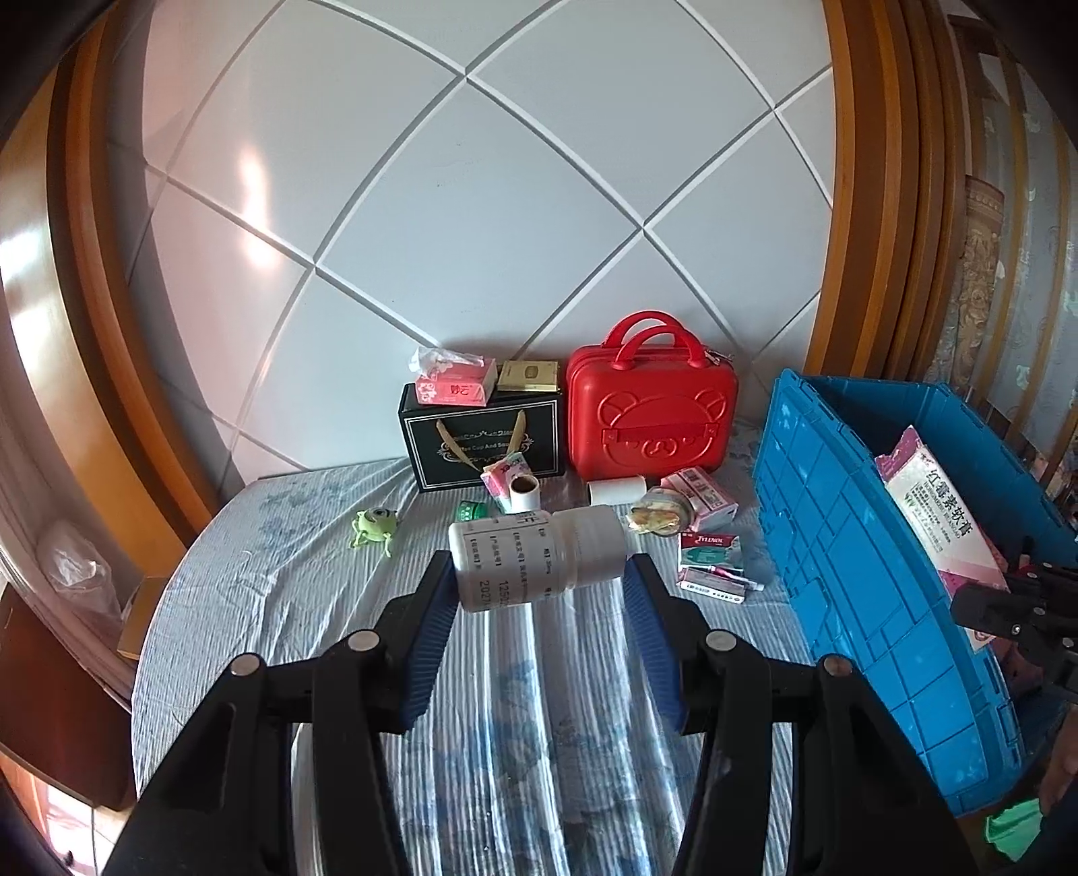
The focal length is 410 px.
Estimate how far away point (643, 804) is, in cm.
33.5
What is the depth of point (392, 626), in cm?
8.5
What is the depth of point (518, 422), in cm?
70.6
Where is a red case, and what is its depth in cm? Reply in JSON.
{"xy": [653, 412], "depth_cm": 65.9}
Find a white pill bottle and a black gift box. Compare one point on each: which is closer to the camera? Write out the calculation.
White pill bottle: pixel (533, 554), depth ~ 11.2 cm
Black gift box: pixel (480, 430), depth ~ 70.7 cm
Depths: 11.2 < 70.7
Closer: white pill bottle
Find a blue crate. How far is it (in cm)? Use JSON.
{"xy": [862, 582], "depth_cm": 30.9}
